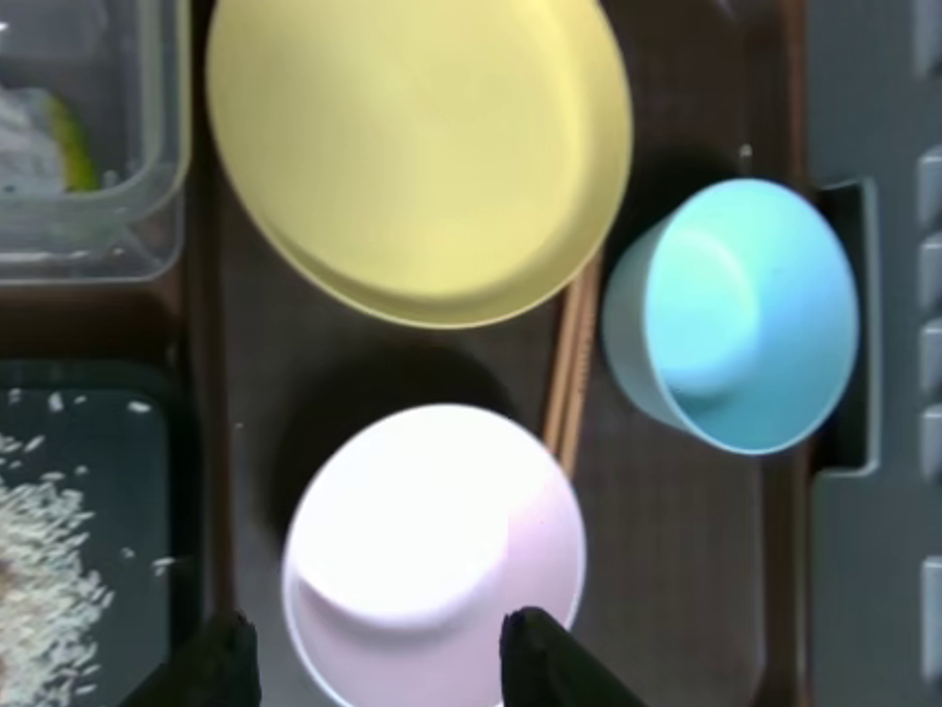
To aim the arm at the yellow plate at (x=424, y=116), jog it 0.022 metres to the right and 0.045 metres up.
